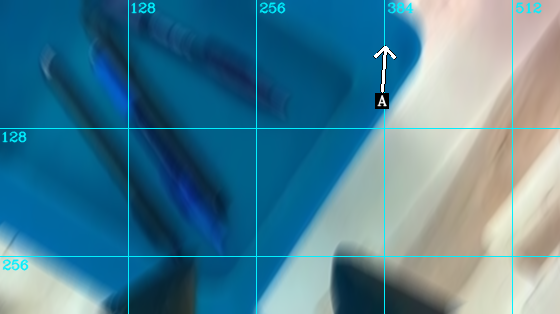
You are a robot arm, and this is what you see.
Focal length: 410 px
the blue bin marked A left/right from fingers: 6.7cm to the right
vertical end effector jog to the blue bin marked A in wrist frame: 5.9cm up
